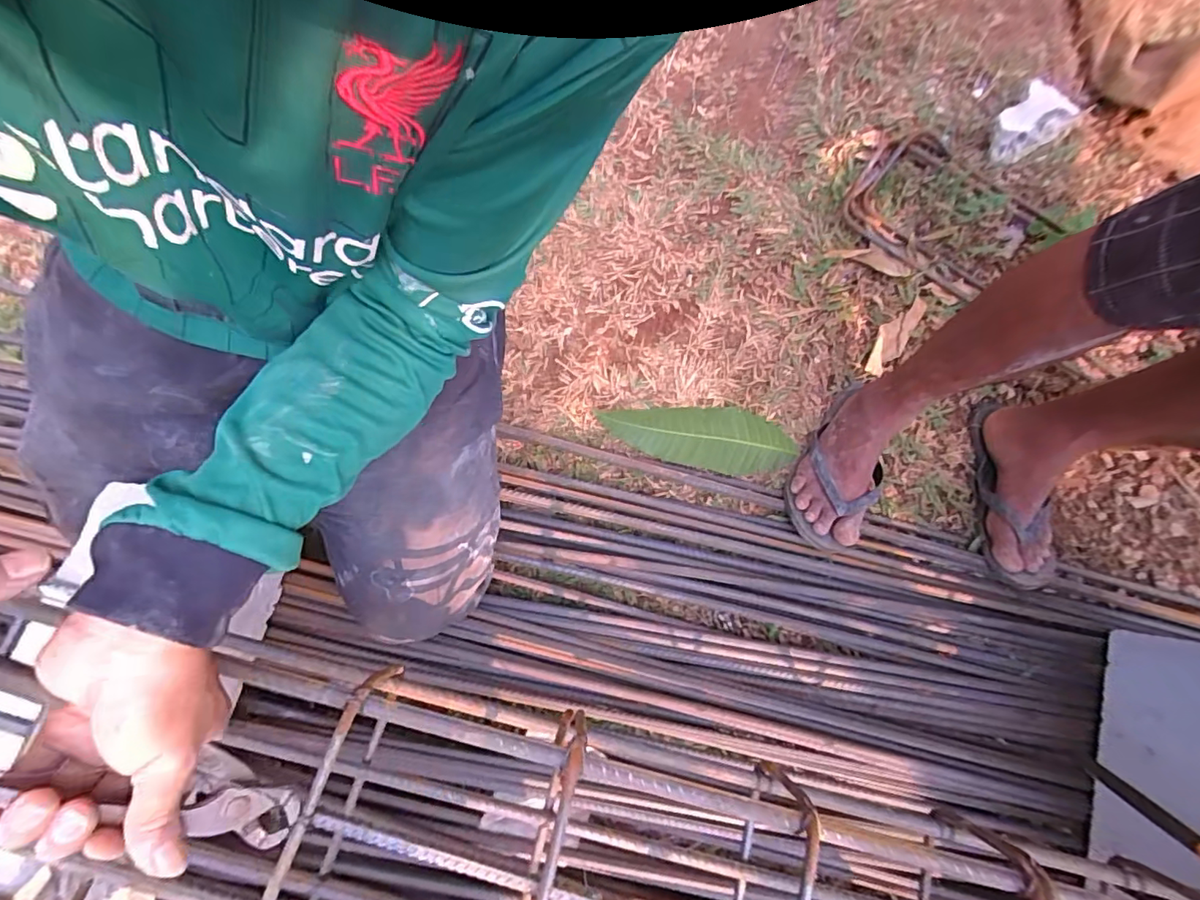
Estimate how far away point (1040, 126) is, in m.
0.77
